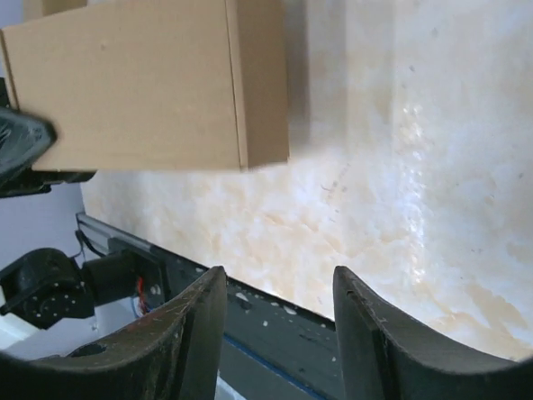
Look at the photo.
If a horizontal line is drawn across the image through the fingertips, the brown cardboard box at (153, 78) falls above it.
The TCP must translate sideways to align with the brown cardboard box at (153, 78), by 6.8 centimetres to the left.
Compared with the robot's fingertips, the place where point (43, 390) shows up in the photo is lower.
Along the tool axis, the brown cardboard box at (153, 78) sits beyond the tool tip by 10.7 centimetres.
